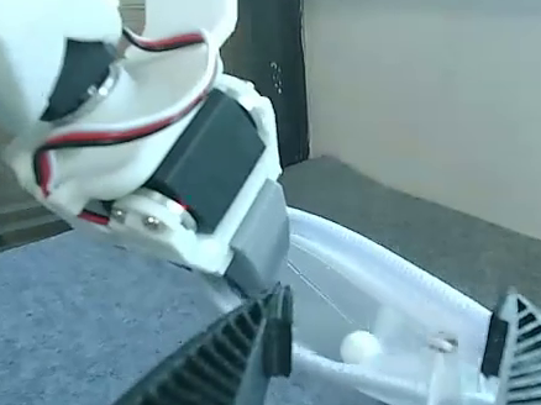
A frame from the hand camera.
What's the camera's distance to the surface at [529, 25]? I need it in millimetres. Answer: 488 millimetres.
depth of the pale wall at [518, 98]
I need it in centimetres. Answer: 51.7 centimetres.
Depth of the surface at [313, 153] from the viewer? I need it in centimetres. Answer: 82.9 centimetres.
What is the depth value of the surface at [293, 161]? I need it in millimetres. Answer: 839 millimetres.
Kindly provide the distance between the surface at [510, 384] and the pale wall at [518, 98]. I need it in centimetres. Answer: 48.7 centimetres.
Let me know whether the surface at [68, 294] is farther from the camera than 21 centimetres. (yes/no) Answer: Yes.
